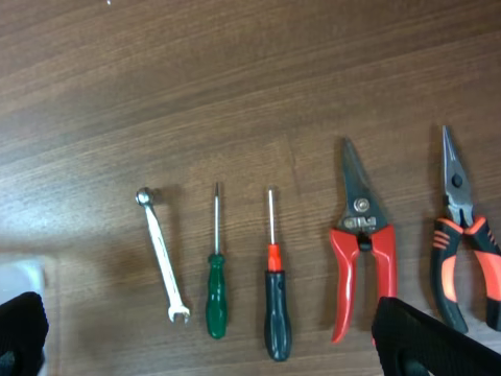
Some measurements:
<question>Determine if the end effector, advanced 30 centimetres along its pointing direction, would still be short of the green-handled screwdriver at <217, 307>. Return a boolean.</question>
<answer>False</answer>
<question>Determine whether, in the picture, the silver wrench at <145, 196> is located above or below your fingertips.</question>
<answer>The silver wrench at <145, 196> appears above the fingertips in the picture.</answer>
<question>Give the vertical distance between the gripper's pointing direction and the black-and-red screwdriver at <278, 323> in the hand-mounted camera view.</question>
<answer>Down 15 centimetres.</answer>
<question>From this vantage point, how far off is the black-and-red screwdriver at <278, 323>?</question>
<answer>28 centimetres.</answer>
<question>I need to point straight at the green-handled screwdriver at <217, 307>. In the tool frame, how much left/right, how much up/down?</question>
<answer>Right 1 centimetre; down 15 centimetres.</answer>
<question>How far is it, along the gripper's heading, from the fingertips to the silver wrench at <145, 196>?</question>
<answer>19 centimetres.</answer>
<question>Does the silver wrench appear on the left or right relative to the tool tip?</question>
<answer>Left.</answer>
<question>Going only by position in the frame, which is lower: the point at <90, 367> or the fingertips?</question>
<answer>The point at <90, 367> is lower in the frame.</answer>
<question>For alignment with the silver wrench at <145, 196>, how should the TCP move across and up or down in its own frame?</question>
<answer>It's 6 centimetres left and 6 centimetres down.</answer>
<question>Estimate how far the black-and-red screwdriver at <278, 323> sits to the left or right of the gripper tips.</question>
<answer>Right 6 centimetres.</answer>
